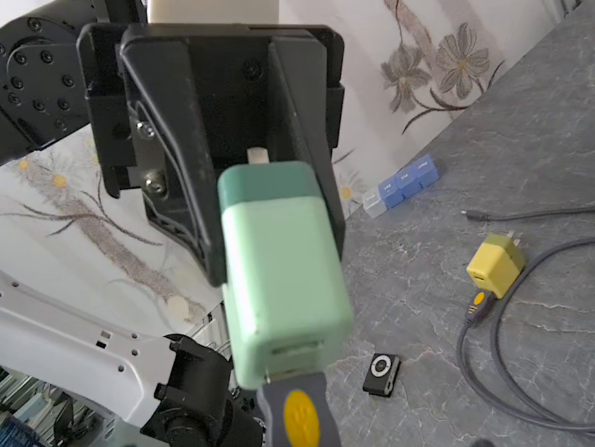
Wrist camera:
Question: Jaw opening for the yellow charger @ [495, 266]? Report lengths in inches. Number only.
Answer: 1.8

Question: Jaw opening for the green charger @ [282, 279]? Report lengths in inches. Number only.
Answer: 1.1

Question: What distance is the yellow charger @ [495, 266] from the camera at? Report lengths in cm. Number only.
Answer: 41.3

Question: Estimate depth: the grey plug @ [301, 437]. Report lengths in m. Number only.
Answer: 0.103

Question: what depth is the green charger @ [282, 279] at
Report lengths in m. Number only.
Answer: 0.102

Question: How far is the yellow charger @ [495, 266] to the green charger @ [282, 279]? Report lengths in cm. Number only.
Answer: 36.6

